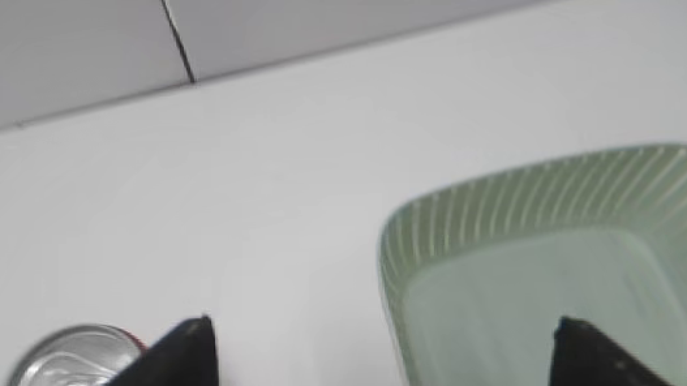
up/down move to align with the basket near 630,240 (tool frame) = 12.3cm down
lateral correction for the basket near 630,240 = right
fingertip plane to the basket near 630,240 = 31.4cm
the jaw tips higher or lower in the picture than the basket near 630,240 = lower
